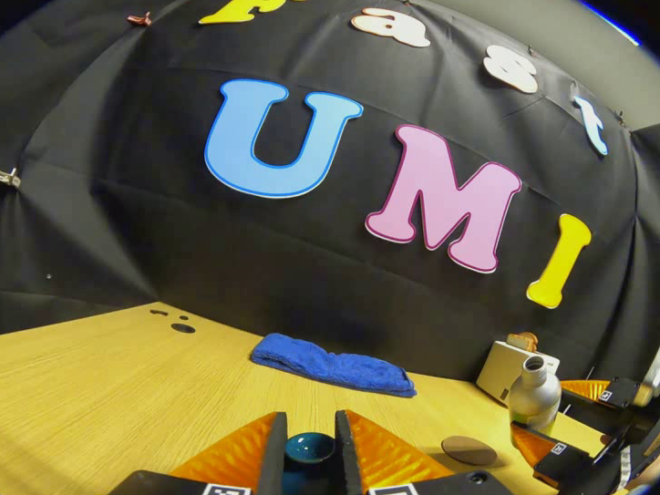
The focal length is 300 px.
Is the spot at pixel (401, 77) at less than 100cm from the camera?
yes
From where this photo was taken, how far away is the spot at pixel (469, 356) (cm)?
about 65.0cm
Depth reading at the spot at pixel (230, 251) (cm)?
about 61.9cm
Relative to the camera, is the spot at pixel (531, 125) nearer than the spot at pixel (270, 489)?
no
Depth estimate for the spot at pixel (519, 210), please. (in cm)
about 64.6cm
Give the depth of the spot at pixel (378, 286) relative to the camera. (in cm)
about 63.4cm
